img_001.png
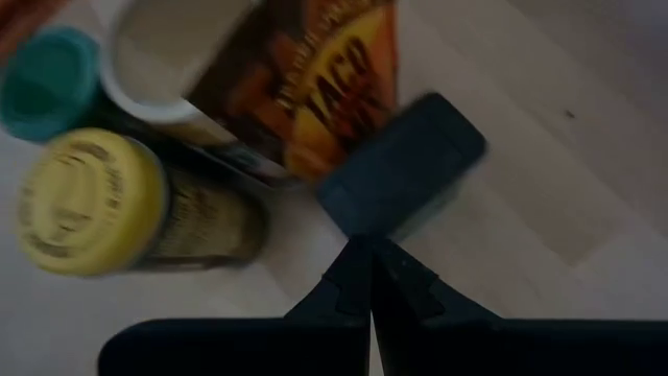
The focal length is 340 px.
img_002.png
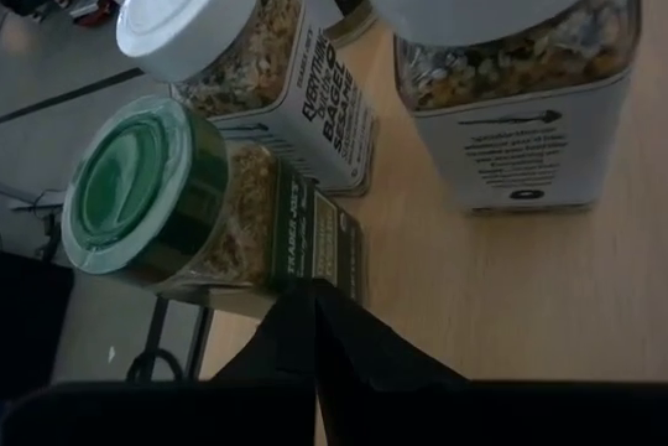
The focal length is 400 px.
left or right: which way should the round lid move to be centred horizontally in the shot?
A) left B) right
B
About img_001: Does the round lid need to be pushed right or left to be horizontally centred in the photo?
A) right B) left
A
